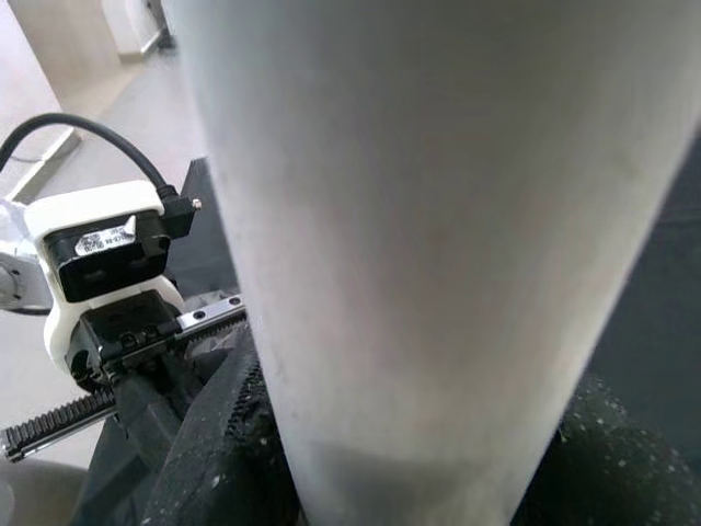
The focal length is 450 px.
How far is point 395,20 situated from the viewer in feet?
0.116

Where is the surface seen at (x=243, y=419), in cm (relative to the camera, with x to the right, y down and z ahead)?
(-1.5, 2.3, 6.2)

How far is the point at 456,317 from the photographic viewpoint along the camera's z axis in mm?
49

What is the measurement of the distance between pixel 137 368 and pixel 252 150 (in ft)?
0.584

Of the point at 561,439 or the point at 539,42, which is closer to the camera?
the point at 539,42

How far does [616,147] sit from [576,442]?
43 mm

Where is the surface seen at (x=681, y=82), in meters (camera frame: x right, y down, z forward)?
(0.029, -0.015, 0.039)

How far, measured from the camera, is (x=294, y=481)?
6.5 centimetres

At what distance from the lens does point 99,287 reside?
0.182 m

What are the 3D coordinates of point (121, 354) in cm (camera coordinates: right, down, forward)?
(-9.6, 4.0, 18.5)

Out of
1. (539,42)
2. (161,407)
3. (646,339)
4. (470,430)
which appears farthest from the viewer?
(646,339)

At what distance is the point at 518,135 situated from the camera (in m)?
0.039

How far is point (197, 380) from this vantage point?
0.198 m

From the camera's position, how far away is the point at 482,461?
0.201 ft

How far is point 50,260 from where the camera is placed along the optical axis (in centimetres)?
16.7

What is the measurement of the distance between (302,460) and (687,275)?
34.3 centimetres

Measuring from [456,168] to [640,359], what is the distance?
28.0cm

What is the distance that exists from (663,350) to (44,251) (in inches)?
12.76

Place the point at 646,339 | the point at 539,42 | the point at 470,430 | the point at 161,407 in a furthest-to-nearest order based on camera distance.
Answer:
the point at 646,339 → the point at 161,407 → the point at 470,430 → the point at 539,42

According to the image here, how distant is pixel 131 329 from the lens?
0.192 meters

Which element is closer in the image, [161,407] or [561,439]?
[561,439]

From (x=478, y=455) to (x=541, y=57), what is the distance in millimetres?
50

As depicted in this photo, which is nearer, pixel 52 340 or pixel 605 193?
pixel 605 193
